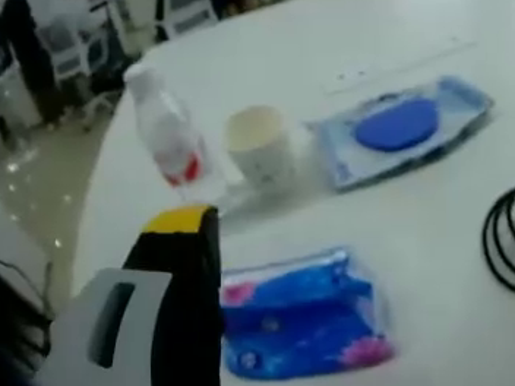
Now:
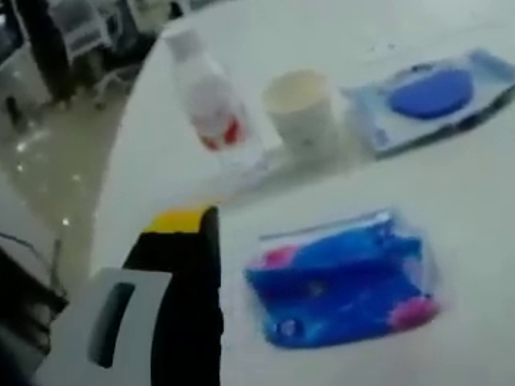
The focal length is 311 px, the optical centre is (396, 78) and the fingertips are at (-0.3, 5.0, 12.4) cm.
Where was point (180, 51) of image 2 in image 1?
[140, 92]
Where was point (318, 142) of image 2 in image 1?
[277, 178]
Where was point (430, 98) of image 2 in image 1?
[395, 130]
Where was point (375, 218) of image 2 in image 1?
[333, 256]
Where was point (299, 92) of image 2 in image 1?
[255, 131]
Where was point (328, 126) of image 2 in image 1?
[286, 163]
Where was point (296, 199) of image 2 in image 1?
[258, 234]
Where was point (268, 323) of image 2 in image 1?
[229, 354]
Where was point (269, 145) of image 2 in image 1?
[232, 180]
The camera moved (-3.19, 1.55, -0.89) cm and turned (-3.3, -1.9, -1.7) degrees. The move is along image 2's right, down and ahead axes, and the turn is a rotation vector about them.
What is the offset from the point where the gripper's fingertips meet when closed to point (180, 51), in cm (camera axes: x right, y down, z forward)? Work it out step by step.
Match in image 1: (140, 92)
Lens distortion: too large to triangulate
Estimated depth ≈ 20.5 cm
Right of the camera ≈ -17.3 cm
Down from the camera ≈ -2.1 cm
From the fingertips = (right, down, depth) - fingertips = (-17.3, -2.1, 20.5) - (-0.3, 5.0, 12.4) = (-17.0, -7.1, 8.1) cm
If I closed now, would that point be between the fingertips? no
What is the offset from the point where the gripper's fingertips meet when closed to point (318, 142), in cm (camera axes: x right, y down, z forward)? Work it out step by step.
Match in image 1: (277, 178)
Lens distortion: too large to triangulate
Estimated depth ≈ 29.8 cm
Right of the camera ≈ -7.8 cm
Down from the camera ≈ 6.4 cm
From the fingertips = (right, down, depth) - fingertips = (-7.8, 6.4, 29.8) - (-0.3, 5.0, 12.4) = (-7.5, 1.4, 17.4) cm
If I closed now, would that point be between the fingertips? no
